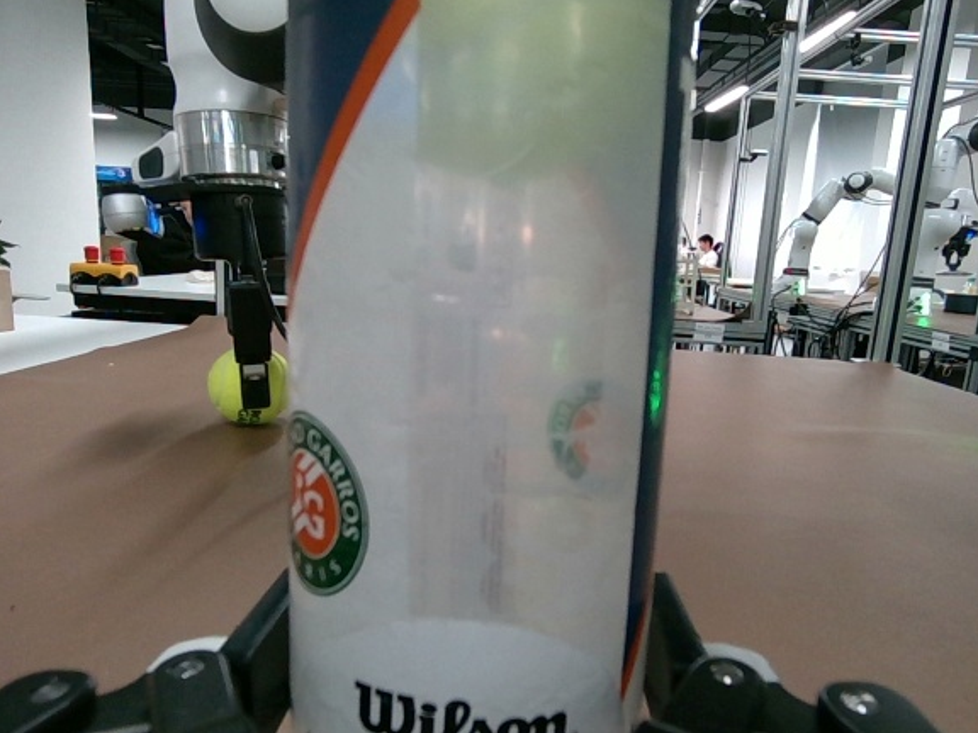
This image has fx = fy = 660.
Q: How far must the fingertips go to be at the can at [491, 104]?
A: 12 cm.
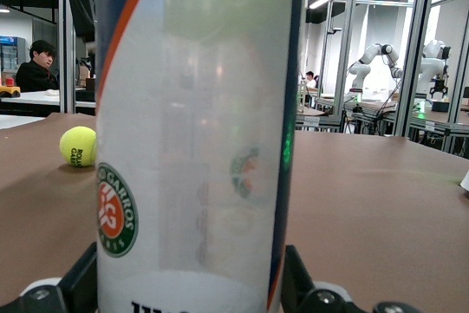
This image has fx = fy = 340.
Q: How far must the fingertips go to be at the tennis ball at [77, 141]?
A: 44 cm.
